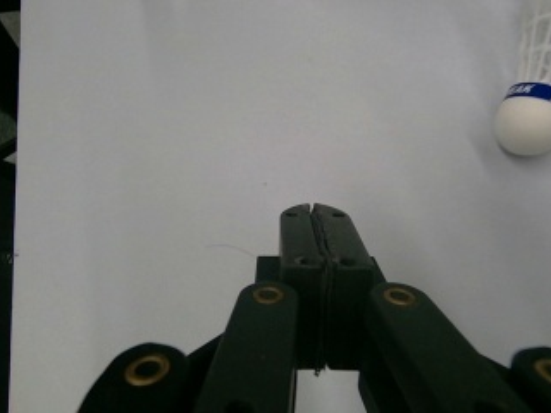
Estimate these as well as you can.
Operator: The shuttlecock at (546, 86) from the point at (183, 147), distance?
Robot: 155 mm
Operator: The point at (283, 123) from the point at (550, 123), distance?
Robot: 107 mm
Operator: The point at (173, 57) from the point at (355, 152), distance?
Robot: 121 mm
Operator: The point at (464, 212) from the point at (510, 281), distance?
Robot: 30 mm
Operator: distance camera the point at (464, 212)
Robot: 150 mm
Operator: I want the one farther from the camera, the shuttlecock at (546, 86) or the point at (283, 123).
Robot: the point at (283, 123)
